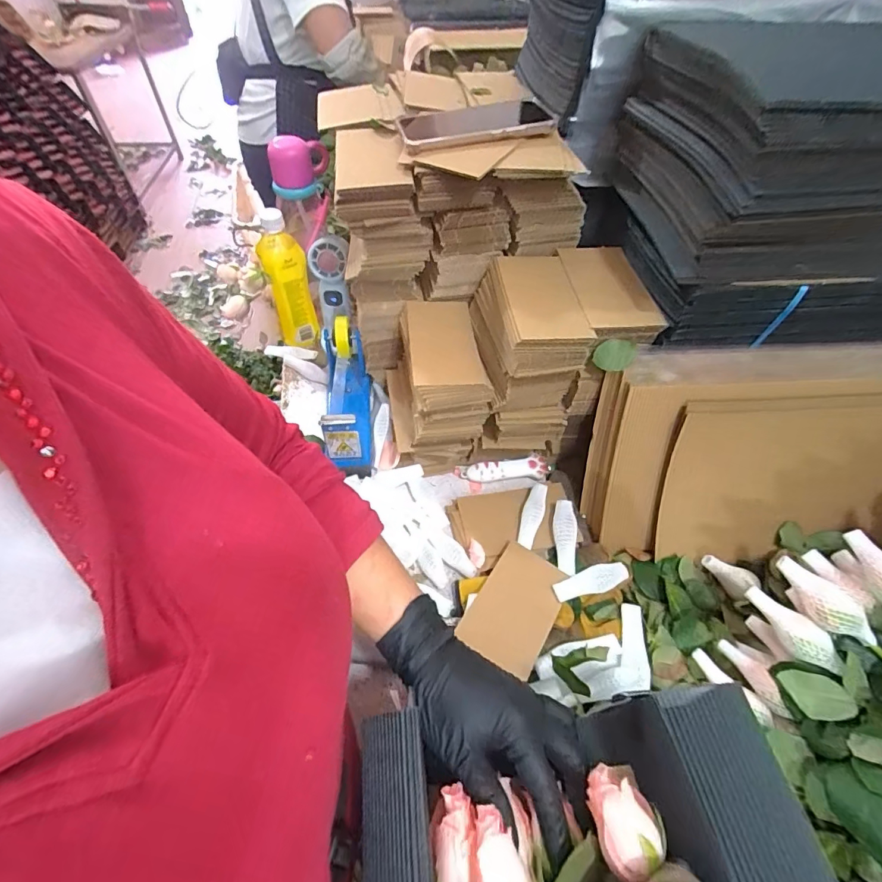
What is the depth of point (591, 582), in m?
0.48
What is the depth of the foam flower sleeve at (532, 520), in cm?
53.7
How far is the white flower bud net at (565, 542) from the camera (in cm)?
52.1
